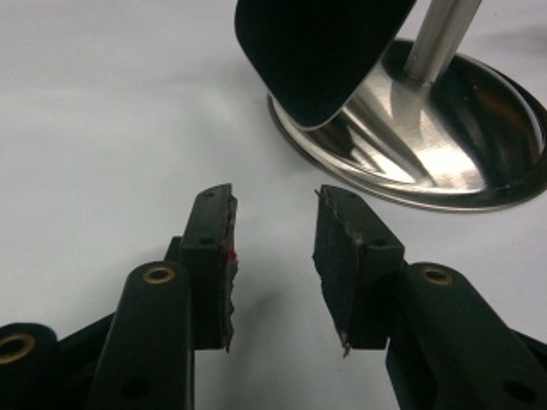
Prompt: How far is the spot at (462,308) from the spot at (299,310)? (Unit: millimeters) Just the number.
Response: 66

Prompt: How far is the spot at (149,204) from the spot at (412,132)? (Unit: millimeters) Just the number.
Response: 124

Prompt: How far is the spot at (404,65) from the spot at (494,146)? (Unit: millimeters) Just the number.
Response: 61

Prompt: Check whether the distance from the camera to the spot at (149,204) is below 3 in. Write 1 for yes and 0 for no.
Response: 0

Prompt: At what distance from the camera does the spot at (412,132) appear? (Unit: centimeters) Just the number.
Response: 17.9

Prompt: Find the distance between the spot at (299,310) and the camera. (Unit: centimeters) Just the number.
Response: 12.4

